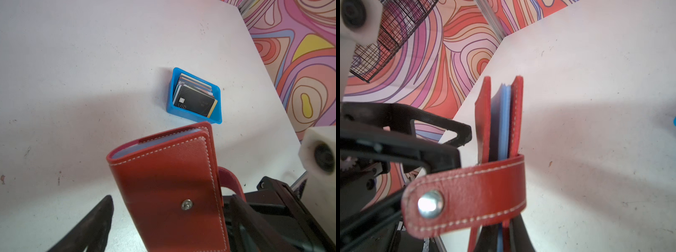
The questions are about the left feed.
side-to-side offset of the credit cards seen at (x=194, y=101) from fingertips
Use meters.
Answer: Around 0.051 meters right.
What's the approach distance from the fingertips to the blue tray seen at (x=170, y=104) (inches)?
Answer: That'd be 7.7 inches.
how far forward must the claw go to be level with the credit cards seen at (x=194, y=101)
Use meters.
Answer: Around 0.226 meters to go.
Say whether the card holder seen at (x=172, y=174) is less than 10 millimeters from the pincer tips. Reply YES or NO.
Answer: NO
